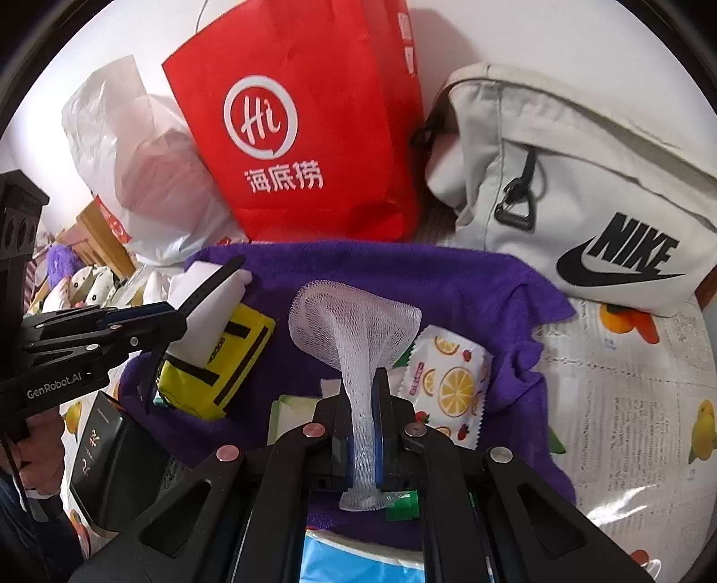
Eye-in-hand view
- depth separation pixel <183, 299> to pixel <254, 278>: 9.4cm.
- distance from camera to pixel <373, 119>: 17.0cm.
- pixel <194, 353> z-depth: 17.4cm.
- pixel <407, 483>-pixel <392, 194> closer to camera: Pixel <407, 483>.
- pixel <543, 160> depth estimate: 14.5cm.
